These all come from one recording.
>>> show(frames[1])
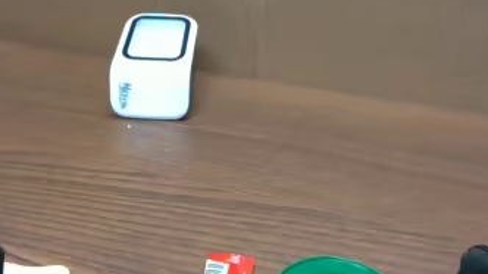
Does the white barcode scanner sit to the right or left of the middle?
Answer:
Left
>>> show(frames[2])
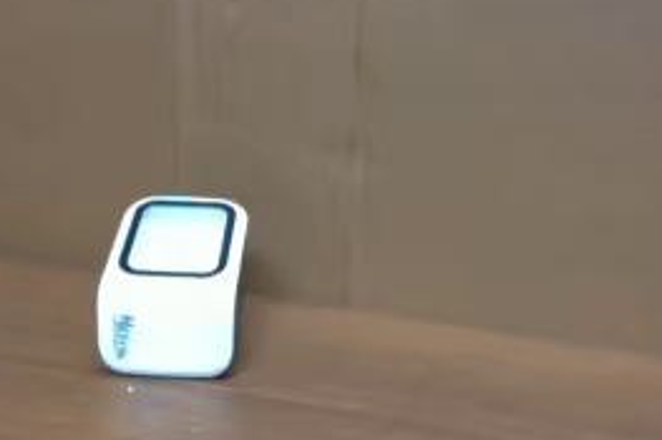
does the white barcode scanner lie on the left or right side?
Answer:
Left
